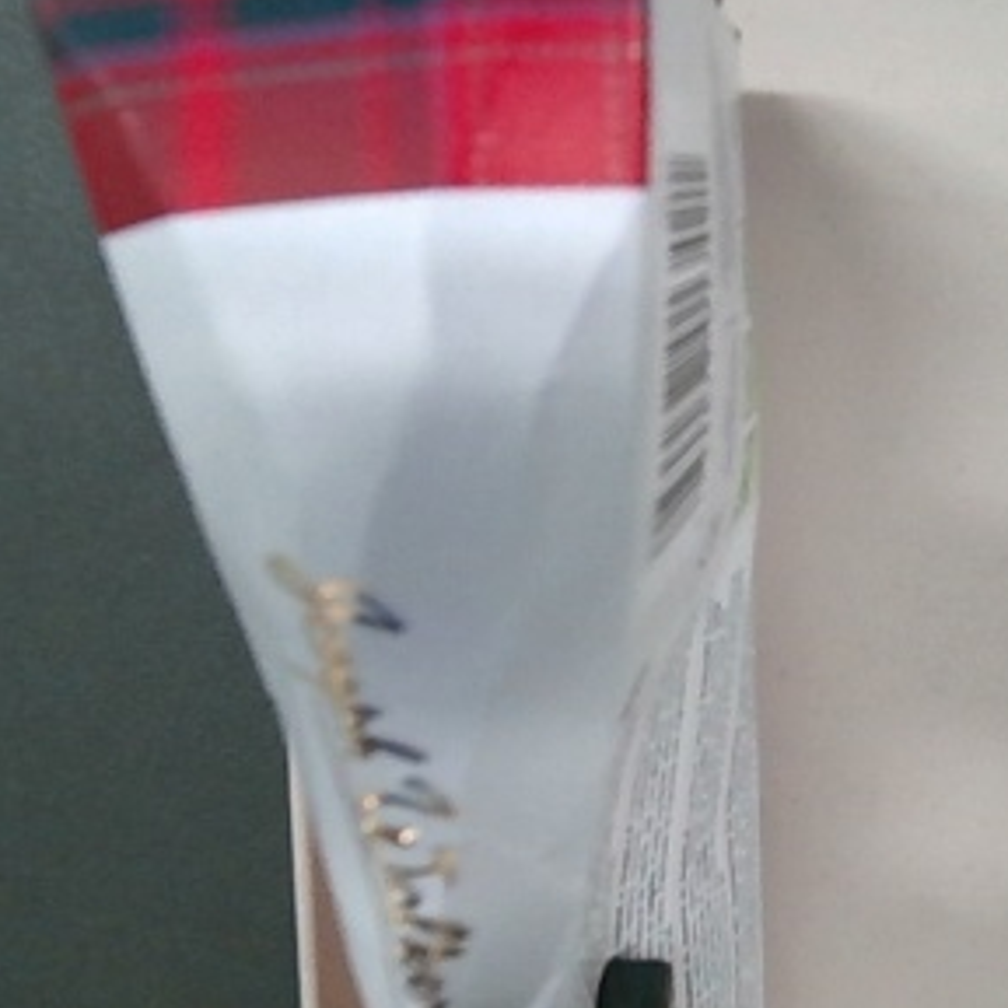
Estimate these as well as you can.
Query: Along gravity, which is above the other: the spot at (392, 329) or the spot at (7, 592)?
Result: spot at (392, 329)
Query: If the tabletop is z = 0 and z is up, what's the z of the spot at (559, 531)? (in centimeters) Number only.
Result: 11.9
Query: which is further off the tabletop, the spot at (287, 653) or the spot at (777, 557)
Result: spot at (287, 653)
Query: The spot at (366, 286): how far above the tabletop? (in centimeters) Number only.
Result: 12.3
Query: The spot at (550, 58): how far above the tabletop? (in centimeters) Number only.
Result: 12.0
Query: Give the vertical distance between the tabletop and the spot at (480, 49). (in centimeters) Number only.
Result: 12.1
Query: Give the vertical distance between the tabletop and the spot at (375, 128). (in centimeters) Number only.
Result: 12.2
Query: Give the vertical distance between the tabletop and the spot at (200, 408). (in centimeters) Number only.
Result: 12.2
